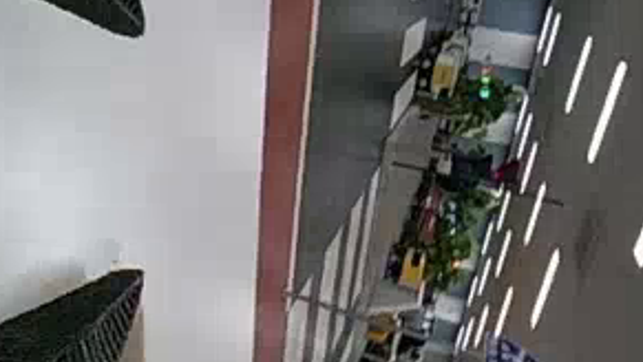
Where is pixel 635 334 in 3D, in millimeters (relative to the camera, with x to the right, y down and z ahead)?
(2537, 1239, 3857)

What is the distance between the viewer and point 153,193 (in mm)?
459

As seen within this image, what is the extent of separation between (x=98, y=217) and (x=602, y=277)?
545.1cm

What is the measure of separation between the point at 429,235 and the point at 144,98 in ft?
35.677

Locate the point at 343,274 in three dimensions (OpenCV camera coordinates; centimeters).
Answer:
(28.0, 116.1, 604.3)

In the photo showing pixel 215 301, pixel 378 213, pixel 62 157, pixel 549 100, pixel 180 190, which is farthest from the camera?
pixel 549 100

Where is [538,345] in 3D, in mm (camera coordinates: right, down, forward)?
(2919, 2211, 6485)

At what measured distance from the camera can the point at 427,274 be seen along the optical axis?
10.249 metres

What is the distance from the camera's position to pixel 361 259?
6972 millimetres

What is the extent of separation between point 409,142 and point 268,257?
5996 millimetres

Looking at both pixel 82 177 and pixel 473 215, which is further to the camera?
pixel 473 215

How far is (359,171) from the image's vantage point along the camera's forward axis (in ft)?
18.410

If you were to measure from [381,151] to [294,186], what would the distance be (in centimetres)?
352.0

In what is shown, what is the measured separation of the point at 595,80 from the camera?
6685 mm

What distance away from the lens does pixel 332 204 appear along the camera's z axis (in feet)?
15.441

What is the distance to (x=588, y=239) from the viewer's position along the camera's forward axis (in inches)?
214.94

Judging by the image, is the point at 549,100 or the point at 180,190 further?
the point at 549,100

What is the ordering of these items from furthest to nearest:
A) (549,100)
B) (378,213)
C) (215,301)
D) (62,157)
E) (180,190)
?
(549,100) > (378,213) > (215,301) > (180,190) > (62,157)

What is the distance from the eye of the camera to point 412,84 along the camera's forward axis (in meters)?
8.263

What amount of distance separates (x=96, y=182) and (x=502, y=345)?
3551 millimetres

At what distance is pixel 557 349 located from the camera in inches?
223.79

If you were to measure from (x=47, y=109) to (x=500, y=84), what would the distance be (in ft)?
33.546

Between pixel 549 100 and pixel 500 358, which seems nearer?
pixel 500 358
